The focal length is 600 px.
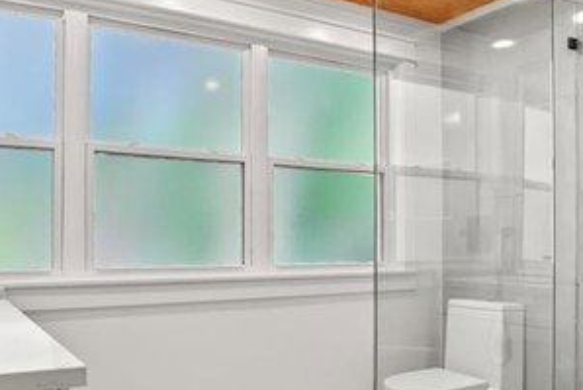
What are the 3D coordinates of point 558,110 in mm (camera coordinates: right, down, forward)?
(1037, -322, 2473)

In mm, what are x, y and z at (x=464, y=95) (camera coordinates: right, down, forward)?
(699, -401, 2556)

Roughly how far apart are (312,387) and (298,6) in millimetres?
1924

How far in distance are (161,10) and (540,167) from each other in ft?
5.63

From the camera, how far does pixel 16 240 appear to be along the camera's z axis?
7.84ft

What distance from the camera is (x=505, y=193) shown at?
240cm

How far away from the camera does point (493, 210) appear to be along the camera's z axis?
2425mm

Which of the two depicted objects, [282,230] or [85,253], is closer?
[85,253]

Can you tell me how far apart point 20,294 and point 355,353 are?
1.72m

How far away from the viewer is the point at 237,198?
297 cm

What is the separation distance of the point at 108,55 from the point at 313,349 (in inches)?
67.8

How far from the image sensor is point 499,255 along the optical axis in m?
2.40

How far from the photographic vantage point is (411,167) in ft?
8.80

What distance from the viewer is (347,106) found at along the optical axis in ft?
11.2

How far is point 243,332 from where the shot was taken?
9.19 feet

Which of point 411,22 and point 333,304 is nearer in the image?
point 411,22

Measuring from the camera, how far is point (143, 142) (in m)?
2.70

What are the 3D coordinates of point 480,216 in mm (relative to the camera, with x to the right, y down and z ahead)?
(745, 93, 2465)

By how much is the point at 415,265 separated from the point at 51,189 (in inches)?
61.6

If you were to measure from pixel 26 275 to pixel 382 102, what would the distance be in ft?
5.61
